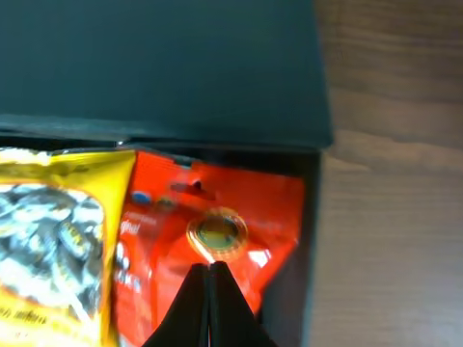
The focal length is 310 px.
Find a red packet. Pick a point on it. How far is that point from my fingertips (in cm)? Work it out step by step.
Where the fingertips would meet: pixel (203, 286), depth ~ 9.5 cm
Red packet: pixel (210, 213), depth ~ 15.5 cm
Forward = object depth - fingertip depth = 15.5 - 9.5 = 6.0 cm
Right of the fingertips ~ 0.3 cm
Down from the fingertips ~ -1.4 cm
Total distance = sqrt(forward**2 + right**2 + down**2) = sqrt(6.0**2 + 0.3**2 + (-1.4)**2) = 6.2 cm
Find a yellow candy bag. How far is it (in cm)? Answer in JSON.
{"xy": [17, 207], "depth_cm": 16.1}
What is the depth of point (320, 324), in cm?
21.2
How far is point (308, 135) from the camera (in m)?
0.119
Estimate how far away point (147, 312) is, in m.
0.157
